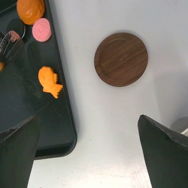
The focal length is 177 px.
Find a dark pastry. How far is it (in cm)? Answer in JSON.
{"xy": [16, 26], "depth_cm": 36.6}
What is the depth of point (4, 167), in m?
0.086
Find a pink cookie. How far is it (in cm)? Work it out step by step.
Position in the image: (41, 30)
Edge pixels: (39, 18), (43, 41)
Apparent size = √((43 − 39)² + (41 − 18)²) = 23 px
Physical size ≈ 4.5 cm
Depth = focal length × physical size ÷ apparent size = 177 × 4.5 ÷ 23 = 34.6 cm
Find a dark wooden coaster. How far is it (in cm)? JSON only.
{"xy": [120, 59], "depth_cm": 29.0}
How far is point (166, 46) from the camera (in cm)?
27.0
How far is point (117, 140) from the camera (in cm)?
30.0
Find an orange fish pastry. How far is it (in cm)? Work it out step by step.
Position in the image: (50, 81)
Edge pixels: (42, 66), (57, 98)
Apparent size = √((57 − 42)² + (98 − 66)²) = 35 px
Physical size ≈ 6.5 cm
Depth = focal length × physical size ÷ apparent size = 177 × 6.5 ÷ 35 = 32.9 cm
